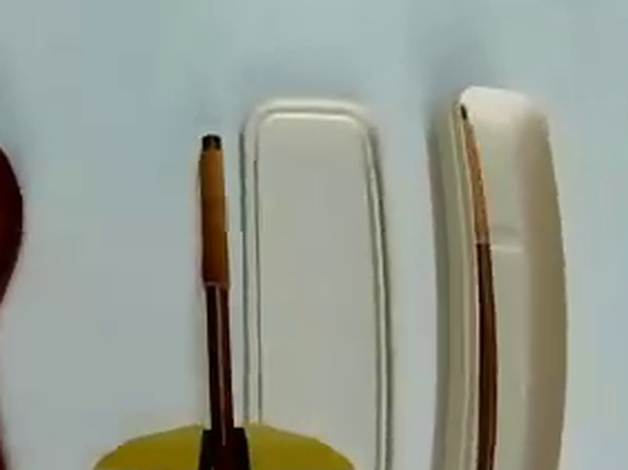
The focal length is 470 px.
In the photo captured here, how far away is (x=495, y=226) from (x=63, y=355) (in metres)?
0.183

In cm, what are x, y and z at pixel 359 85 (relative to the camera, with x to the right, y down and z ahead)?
(2.2, -6.5, 20.2)

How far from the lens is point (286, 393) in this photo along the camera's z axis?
0.551 feet

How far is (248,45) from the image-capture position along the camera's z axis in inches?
7.58

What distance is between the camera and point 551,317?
183 mm

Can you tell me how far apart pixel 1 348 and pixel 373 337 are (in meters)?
0.143

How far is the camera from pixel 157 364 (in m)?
0.159

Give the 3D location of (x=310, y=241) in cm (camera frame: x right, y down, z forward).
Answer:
(-0.1, 0.3, 18.1)

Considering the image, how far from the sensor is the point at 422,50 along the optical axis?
215 millimetres

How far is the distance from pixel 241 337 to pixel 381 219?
0.072 meters

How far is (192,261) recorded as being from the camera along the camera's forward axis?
0.555 ft

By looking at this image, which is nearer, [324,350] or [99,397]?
[99,397]

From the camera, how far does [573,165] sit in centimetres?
22.7

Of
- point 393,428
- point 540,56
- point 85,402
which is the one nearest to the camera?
point 85,402

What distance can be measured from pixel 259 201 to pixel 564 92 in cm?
19.0

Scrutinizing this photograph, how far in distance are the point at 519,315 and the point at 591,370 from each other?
0.067 m

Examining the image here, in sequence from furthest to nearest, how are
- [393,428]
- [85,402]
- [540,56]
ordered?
[540,56]
[393,428]
[85,402]

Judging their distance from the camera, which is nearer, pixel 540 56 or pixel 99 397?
pixel 99 397

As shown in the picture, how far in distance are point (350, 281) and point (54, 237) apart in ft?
0.376

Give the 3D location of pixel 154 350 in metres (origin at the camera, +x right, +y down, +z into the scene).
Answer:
(-0.056, 0.042, 0.160)

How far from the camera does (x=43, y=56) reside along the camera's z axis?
169mm

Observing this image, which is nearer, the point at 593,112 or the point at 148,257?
the point at 148,257

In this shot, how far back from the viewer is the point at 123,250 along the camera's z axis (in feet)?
0.537
